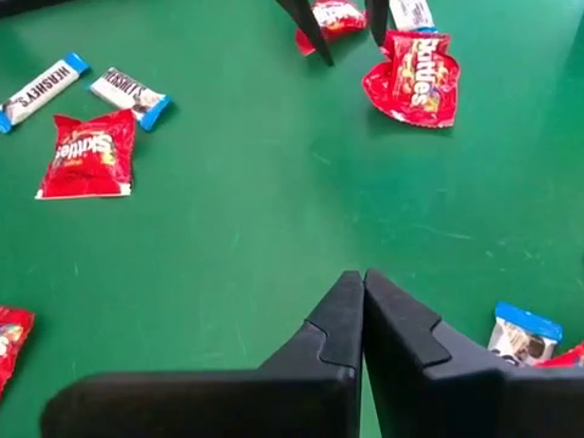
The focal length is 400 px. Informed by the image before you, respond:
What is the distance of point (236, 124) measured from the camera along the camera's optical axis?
316 mm

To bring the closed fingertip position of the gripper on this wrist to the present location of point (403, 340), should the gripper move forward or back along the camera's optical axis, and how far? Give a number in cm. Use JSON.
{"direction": "back", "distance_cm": 4.2}

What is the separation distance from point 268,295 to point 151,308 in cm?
7.8

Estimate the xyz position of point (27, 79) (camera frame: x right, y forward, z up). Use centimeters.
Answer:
(-25.9, 41.2, 13.7)

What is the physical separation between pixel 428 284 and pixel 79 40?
1.369 ft

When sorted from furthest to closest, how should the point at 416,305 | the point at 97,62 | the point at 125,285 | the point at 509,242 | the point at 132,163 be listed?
the point at 97,62, the point at 132,163, the point at 125,285, the point at 509,242, the point at 416,305

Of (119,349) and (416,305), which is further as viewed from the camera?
(119,349)

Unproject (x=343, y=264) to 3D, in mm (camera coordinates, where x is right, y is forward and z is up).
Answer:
(32, 243, -28)

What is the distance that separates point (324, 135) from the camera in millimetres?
290

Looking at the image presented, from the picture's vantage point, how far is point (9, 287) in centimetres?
30.1

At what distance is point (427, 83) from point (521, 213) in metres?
0.11

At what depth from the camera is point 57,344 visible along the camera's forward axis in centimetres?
26.9

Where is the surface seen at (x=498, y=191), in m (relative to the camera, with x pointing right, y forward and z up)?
(0.129, 0.237, 0.017)

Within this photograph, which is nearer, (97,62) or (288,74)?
(288,74)

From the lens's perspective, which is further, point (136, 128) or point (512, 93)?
point (136, 128)

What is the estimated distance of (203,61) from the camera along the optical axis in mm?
360

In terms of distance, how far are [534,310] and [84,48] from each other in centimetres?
45.6

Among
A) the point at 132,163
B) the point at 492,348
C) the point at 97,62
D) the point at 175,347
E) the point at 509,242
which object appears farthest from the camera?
the point at 97,62

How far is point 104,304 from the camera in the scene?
0.27 m

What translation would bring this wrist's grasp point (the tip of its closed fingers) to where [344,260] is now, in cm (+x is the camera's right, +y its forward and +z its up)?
(1.3, 13.6, -0.7)

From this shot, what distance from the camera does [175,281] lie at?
0.880ft

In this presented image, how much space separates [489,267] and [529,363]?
2.18 inches

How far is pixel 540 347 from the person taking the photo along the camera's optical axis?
0.19m

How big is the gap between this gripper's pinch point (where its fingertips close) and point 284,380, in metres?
0.08

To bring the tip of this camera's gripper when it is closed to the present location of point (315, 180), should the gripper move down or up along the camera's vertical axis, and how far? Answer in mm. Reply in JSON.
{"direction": "up", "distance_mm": 45}

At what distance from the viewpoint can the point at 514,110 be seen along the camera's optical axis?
0.851 feet

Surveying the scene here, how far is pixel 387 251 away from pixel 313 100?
13.8 centimetres
